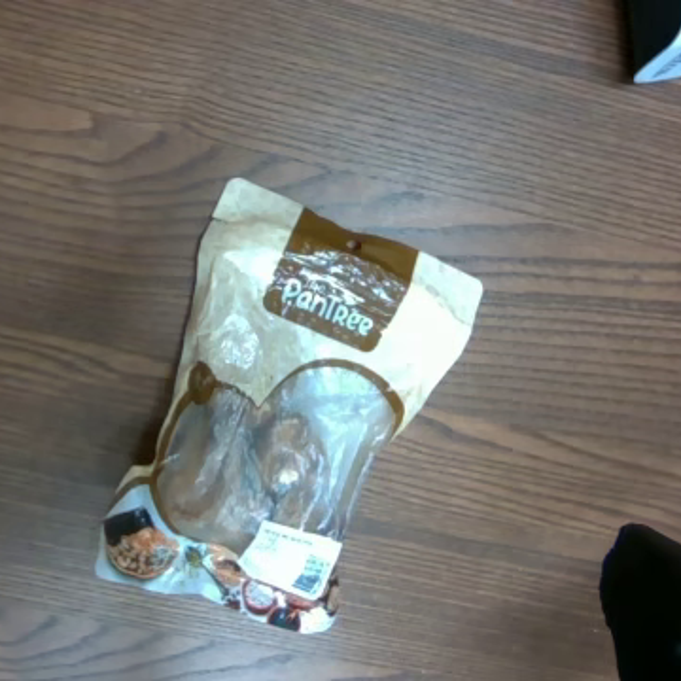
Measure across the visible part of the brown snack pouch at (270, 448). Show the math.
Actual size ≈ 21.5 cm
Opposite edges: (210, 598), (357, 235)
Apparent size = √((357 - 210)² + (598 - 235)²) = 392 px
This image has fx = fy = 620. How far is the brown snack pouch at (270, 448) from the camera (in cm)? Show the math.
Depth = focal length × actual size / apparent size = 620 × 21.5 / 392 = 34.0 cm
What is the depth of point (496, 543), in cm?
37.4
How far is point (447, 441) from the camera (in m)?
0.365
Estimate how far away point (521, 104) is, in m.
0.349
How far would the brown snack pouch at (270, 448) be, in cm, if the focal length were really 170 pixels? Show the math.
Depth = focal length × actual size / apparent size = 170 × 21.5 / 392 = 9.3 cm
